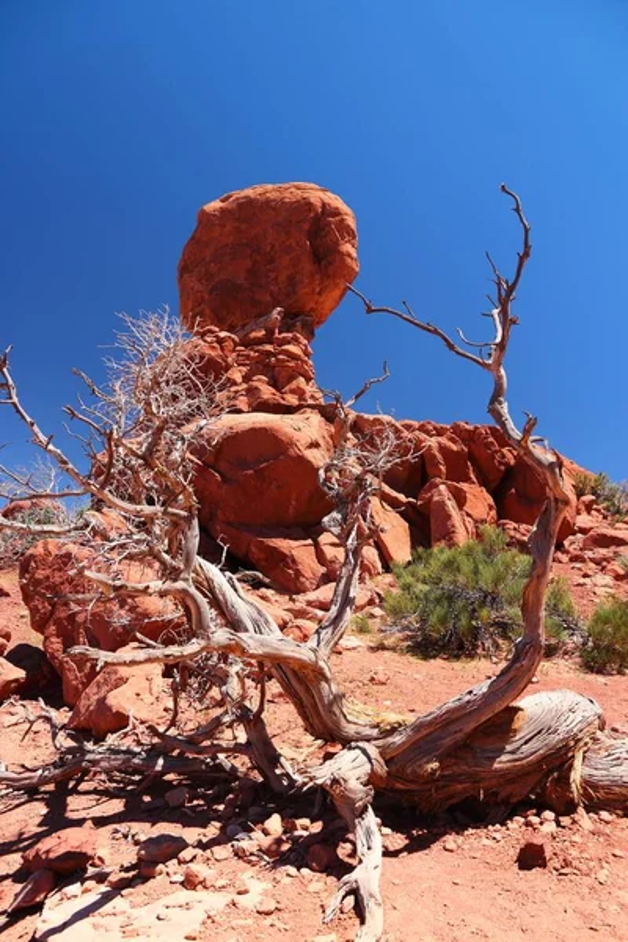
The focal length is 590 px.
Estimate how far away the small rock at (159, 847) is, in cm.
375.0
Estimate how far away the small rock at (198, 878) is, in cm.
345.3
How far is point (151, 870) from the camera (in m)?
3.586
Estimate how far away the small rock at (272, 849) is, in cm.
381.6
